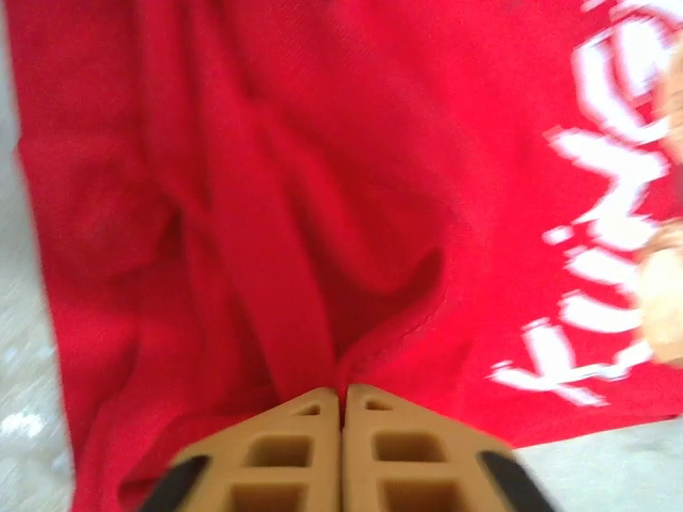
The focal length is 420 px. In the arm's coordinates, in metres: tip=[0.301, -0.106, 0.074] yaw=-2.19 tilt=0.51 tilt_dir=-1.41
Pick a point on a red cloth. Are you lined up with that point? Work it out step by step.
Red cloth: pixel (292, 196)
Going straight down, the gripper lands at: (320, 381)
Error right in the picture: about -0.004 m
Error up in the picture: about 0.047 m
Picture right, in the arm's axes = (cos(yaw), sin(yaw)) = (cos(-2.19), sin(-2.19)) = (-0.580, -0.814)
Picture up, in the arm's axes = (-sin(yaw), cos(yaw)) = (0.814, -0.580)
Move = error right * picture right + error up * picture up = -0.004 * (-0.580, -0.814) + 0.047 * (0.814, -0.580) = (0.041, -0.024) m
Target = tip + move = (0.301, -0.106) + (0.041, -0.024) = (0.342, -0.130) m
Length of the move = sqrt(0.041^2 + (-0.024)^2) = 0.048 m
Lined up (within 0.02 m)? 0.048 >= 0.02, so no
